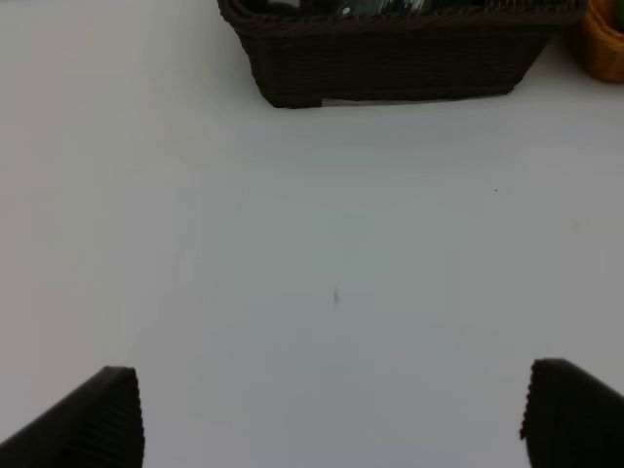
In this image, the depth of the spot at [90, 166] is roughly 19.3 inches.
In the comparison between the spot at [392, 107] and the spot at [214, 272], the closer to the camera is the spot at [214, 272].
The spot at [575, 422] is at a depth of 4.0 inches.
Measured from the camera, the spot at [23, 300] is 16.4 inches away.
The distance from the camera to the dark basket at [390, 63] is 19.8 inches.
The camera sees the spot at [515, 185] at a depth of 19.7 inches.
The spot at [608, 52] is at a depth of 20.6 inches.
